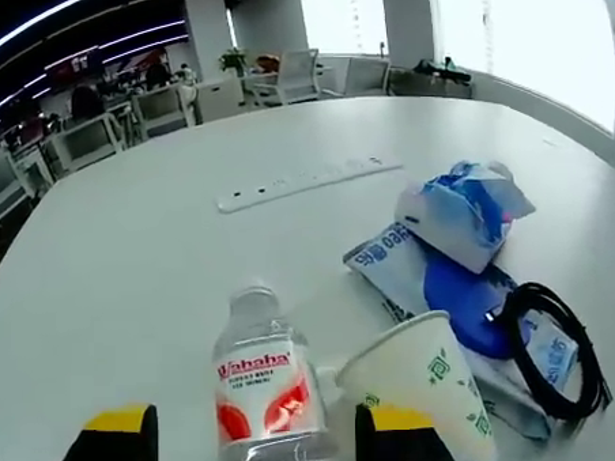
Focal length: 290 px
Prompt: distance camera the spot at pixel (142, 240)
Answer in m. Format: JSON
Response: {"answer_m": 0.317}

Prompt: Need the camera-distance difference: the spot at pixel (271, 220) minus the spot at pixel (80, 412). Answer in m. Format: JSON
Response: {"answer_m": 0.193}

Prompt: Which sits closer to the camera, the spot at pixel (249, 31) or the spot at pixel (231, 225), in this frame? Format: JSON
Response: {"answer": "spot at pixel (231, 225)"}

